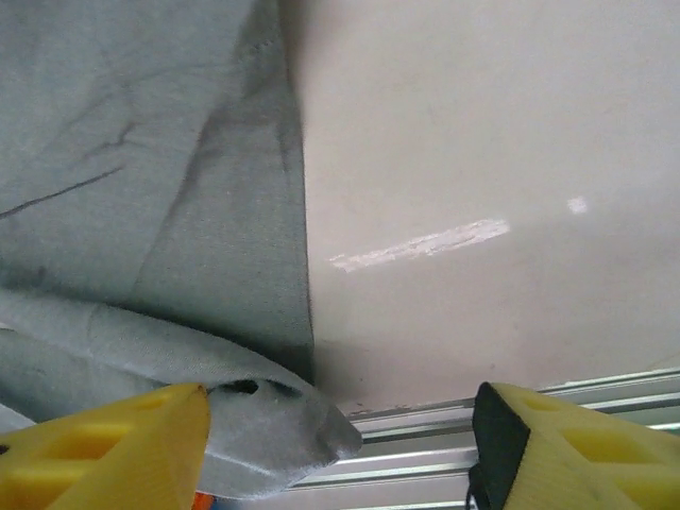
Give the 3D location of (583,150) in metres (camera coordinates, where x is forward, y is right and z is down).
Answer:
(0.136, 0.081, -0.034)

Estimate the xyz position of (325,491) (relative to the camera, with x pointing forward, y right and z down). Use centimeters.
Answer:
(22.8, -0.7, 13.0)

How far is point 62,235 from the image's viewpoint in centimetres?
18.7

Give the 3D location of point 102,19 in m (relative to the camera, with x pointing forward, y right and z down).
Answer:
(0.143, -0.081, -0.081)

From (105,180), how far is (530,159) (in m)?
0.164

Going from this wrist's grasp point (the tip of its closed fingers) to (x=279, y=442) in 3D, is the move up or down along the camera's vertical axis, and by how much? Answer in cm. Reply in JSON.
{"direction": "down", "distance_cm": 3.4}

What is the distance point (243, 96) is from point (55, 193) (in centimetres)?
9.9

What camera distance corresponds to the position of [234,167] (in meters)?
0.157

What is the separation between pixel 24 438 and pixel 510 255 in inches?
5.87

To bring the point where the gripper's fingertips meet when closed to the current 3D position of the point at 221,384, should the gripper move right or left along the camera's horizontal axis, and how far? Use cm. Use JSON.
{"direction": "left", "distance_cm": 4.5}

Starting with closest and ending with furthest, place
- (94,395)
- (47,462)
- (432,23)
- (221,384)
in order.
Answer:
(47,462), (432,23), (221,384), (94,395)

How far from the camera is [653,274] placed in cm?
15.1

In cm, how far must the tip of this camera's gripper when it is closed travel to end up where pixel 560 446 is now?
4.5

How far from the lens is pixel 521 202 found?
0.483 feet

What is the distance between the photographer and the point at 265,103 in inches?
5.62

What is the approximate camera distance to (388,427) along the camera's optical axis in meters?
0.203

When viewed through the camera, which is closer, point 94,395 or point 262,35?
point 262,35

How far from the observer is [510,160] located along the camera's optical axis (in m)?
0.142

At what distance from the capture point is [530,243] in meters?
0.153

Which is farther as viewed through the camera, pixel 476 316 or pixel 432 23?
pixel 476 316

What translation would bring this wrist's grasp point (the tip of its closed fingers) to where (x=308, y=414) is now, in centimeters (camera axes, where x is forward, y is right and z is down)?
(5.8, -1.2, 2.4)

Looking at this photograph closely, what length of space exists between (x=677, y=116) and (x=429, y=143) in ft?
0.247

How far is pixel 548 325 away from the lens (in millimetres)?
167

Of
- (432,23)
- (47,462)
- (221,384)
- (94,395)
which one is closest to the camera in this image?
(47,462)

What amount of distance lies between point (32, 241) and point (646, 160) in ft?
0.821

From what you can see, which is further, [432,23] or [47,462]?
[432,23]

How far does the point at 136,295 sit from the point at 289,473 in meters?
0.105
